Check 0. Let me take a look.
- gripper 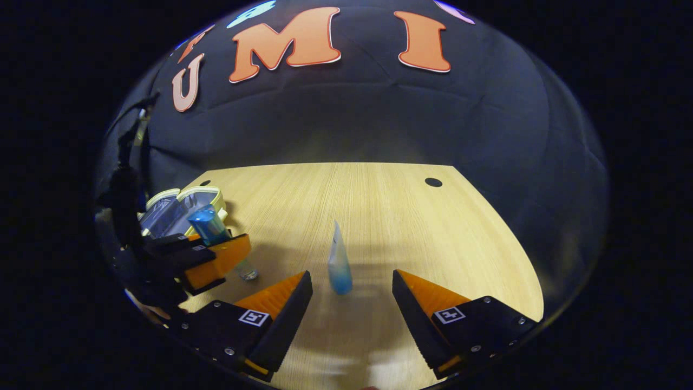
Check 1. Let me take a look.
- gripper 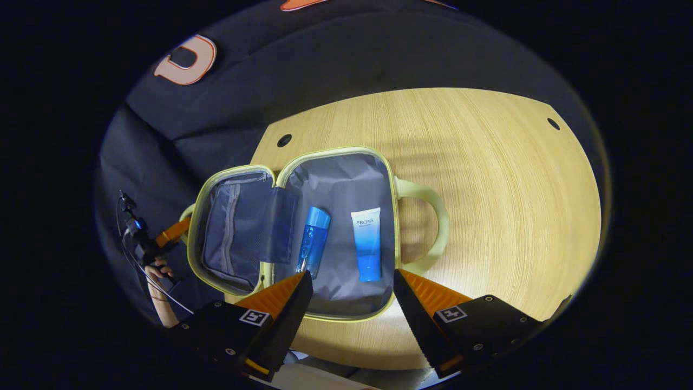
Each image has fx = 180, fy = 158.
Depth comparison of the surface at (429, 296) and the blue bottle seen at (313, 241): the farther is the blue bottle seen at (313, 241).
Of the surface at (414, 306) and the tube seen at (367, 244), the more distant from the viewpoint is the tube seen at (367, 244).
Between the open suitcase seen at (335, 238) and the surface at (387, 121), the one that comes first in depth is the open suitcase seen at (335, 238).
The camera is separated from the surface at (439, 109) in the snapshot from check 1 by 33 cm.
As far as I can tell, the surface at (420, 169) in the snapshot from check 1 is 30 cm from the camera.
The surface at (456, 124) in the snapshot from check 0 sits 43 cm from the camera.
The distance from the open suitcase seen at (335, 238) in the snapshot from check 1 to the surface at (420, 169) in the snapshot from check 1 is 21 cm.
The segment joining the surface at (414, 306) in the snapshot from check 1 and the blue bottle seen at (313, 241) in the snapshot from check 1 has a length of 22 cm.
